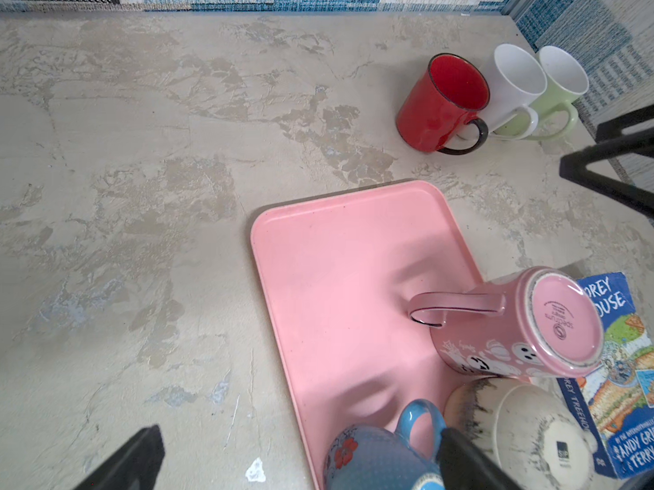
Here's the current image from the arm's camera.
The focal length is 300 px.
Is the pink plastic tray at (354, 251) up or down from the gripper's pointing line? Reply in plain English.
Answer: It's down.
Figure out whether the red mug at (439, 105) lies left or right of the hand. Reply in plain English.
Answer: Pretty sure it's right.
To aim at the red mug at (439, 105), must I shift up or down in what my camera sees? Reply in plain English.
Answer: Nudge it up.
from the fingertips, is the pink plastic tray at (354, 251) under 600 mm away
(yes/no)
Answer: Yes.
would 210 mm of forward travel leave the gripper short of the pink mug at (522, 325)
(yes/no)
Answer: No.
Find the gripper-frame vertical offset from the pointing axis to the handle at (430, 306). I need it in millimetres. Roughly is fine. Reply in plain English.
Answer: You'd move 102 mm down.
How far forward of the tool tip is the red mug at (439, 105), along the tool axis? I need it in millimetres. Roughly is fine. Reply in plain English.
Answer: Roughly 337 mm.
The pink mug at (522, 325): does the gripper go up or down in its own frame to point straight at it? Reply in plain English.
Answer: It's down in the gripper's frame.
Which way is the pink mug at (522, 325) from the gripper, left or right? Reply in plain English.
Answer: Right, as far as I can tell.
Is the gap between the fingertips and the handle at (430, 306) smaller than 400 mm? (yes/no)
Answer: Yes.
